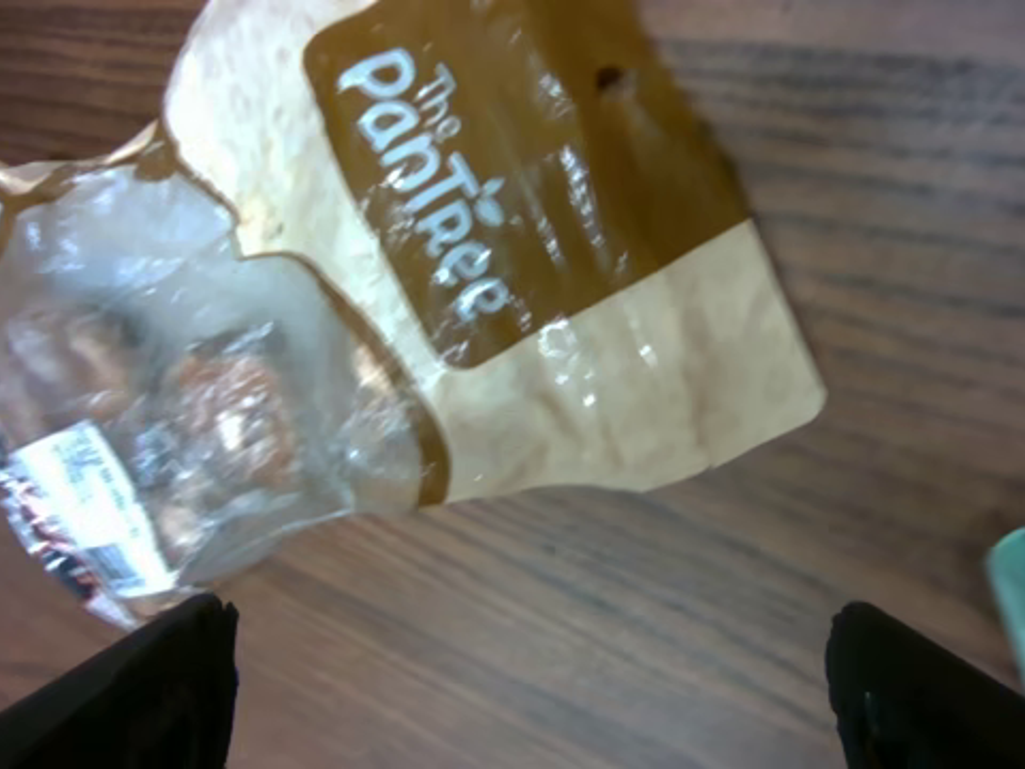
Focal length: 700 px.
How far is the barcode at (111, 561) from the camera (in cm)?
18.8
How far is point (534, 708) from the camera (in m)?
0.188
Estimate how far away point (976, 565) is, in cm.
14.2
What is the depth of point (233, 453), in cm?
16.7
